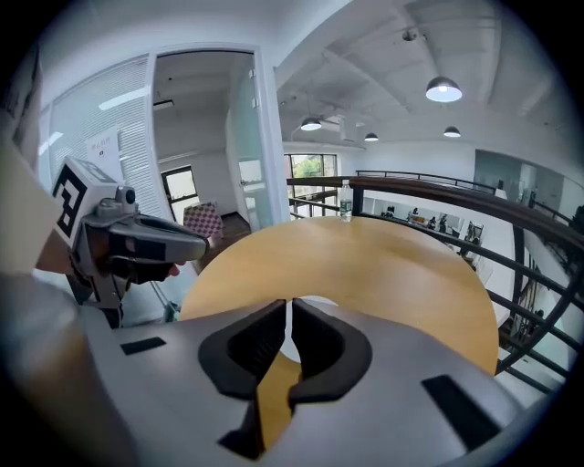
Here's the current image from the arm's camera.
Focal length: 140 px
**Question:** Find which of pixel (x=305, y=124) and pixel (x=259, y=191) lies farther from the camera. Use a full sentence.
**Answer:** Looking at pixel (x=305, y=124) and pixel (x=259, y=191), the one further back is pixel (x=305, y=124).

**Question:** Quick one: pixel (x=230, y=163) or pixel (x=409, y=264), which is farther out from the camera? Use a full sentence.
**Answer:** Between pixel (x=409, y=264) and pixel (x=230, y=163), the greater distance from the camera belongs to pixel (x=230, y=163).

**Question:** In this picture, how far from the camera is pixel (x=380, y=256)? Use a full sentence.
**Answer:** Seen from the camera, pixel (x=380, y=256) lies at a depth of 0.42 m.

**Question:** Tell me the distance from the camera to pixel (x=235, y=232). Use a full sentence.
**Answer:** Looking through the camera, pixel (x=235, y=232) is about 2.98 m away.

**Question:** distance camera pixel (x=202, y=182)
Use a full sentence.
**Answer:** Measured from the camera, pixel (x=202, y=182) is 3.38 m away.

**Question:** What's the spatial distance between pixel (x=305, y=124) and pixel (x=230, y=163)? Use a full sentence.
**Answer:** The distance from pixel (x=305, y=124) to pixel (x=230, y=163) is 2.13 m.

**Question:** In three-dimensional space, how far apart are pixel (x=202, y=182) and pixel (x=259, y=191)? Use a full sentence.
**Answer:** The actual distance between pixel (x=202, y=182) and pixel (x=259, y=191) is close to 3.02 m.

**Question:** If I drew a straight line from pixel (x=380, y=256) to pixel (x=409, y=264), how long would it be? Use a full sentence.
**Answer:** The distance of pixel (x=380, y=256) from pixel (x=409, y=264) is about 0.10 m.

